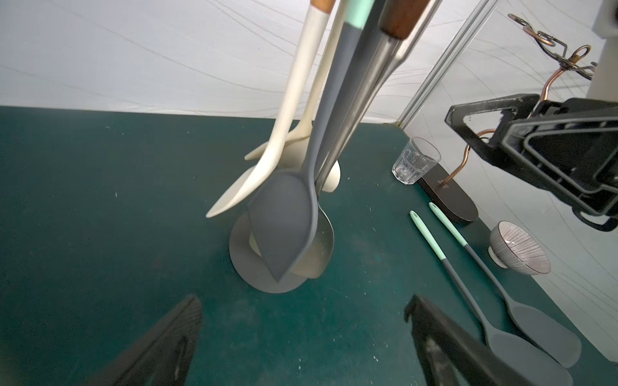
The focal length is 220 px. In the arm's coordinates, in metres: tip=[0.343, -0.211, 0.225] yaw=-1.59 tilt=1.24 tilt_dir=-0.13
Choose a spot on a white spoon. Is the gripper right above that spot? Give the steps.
White spoon: at (252, 179)
Spot straight below the gripper: (247, 366)
Offset right in the image ~ -0.035 m, ignoring height (the point only appears right of the landing spot because of the viewpoint)
Offset up in the image ~ 0.118 m
Image right, in the arm's axes = (cos(yaw), sin(yaw)) = (cos(-1.59), sin(-1.59)) = (-0.019, -1.000)
Image up, in the arm's axes = (-sin(yaw), cos(yaw)) = (1.000, -0.019)
Move = offset right * image right + offset up * image up = -0.035 * (-0.019, -1.000) + 0.118 * (1.000, -0.019) = (0.119, 0.033) m
New position = tip + move = (0.343, -0.211) + (0.119, 0.033) = (0.462, -0.178) m
Distance to move = sqrt(0.119**2 + 0.033**2) = 0.123 m
Lined up (within 0.02 m)? 0.123 >= 0.02, so no
